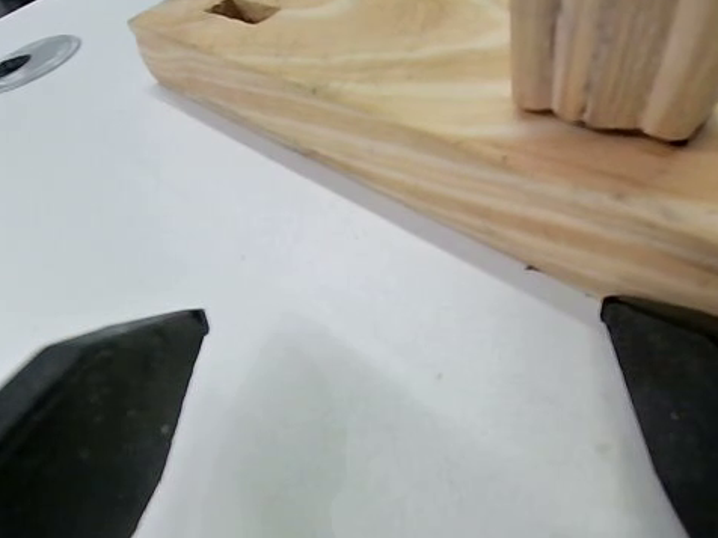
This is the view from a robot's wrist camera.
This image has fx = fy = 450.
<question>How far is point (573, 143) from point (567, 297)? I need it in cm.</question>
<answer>Approximately 3.5 cm.</answer>
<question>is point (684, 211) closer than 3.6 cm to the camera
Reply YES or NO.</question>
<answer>NO.</answer>
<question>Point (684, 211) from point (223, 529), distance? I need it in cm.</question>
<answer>Approximately 10.6 cm.</answer>
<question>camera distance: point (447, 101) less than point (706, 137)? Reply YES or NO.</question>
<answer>NO.</answer>
